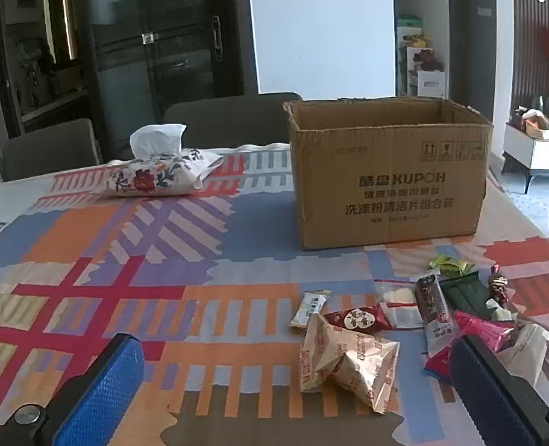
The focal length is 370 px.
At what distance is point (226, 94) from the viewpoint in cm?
161.2

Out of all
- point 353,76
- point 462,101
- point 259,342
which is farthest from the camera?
point 462,101

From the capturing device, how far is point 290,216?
522mm

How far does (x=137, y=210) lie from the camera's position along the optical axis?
596mm

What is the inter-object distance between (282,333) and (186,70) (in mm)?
1541

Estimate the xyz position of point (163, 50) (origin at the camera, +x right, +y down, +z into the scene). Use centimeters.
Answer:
(-52.0, -79.3, 153.0)

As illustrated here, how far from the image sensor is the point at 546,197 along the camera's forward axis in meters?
1.955

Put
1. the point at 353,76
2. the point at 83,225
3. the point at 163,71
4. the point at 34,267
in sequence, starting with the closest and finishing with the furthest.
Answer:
the point at 34,267, the point at 83,225, the point at 353,76, the point at 163,71

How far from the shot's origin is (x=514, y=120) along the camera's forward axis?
2.091 m

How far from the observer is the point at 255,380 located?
28.1cm

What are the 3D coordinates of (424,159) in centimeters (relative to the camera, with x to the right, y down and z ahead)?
(16.2, -7.0, 37.4)

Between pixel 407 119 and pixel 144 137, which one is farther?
pixel 144 137

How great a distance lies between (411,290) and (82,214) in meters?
0.557

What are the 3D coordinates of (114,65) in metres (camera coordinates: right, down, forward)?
(-0.779, -0.757, 1.562)

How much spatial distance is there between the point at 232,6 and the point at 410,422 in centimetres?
157.3

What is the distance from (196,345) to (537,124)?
97.25 inches

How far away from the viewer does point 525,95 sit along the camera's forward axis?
6.843 ft

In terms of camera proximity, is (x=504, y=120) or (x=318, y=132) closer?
(x=318, y=132)

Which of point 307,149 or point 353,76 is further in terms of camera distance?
point 353,76

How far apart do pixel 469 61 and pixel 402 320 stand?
3.444 metres

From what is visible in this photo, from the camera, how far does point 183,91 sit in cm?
162.6

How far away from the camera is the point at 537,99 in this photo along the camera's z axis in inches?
79.18

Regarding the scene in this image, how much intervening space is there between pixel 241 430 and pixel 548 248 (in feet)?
1.365
